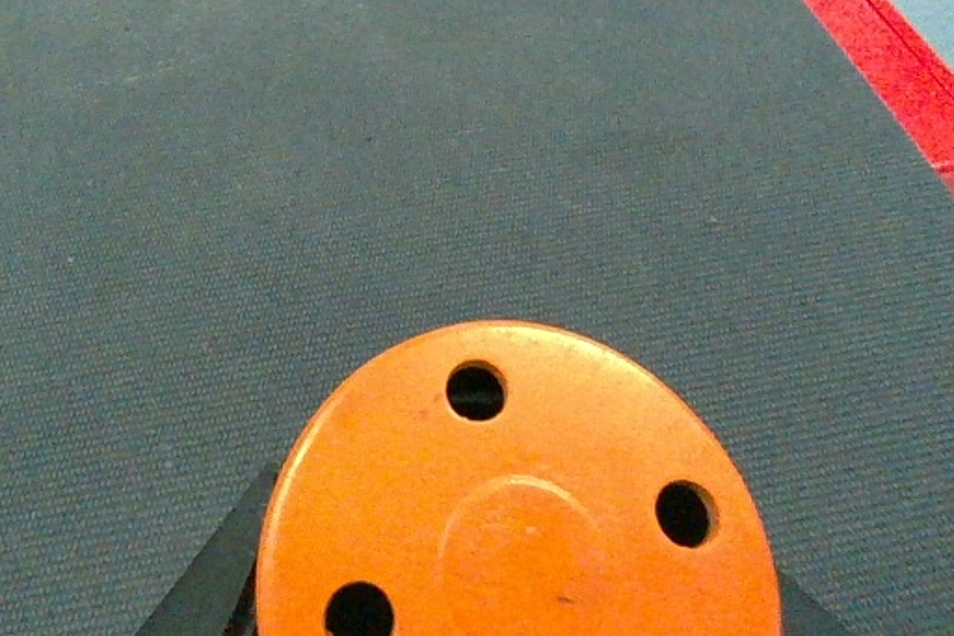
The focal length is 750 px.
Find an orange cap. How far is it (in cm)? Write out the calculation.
Position in the image: (508, 521)
Opposite edges: (268, 514), (757, 514)
Apparent span = 757 - 268 = 489 px
Real span: about 4.5 cm
Depth = focal length * real span / apparent span = 750 * 4.5 / 489 = 6.9 cm
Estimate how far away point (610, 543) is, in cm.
6.7
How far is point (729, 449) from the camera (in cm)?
19.9
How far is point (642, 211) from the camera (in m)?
0.24
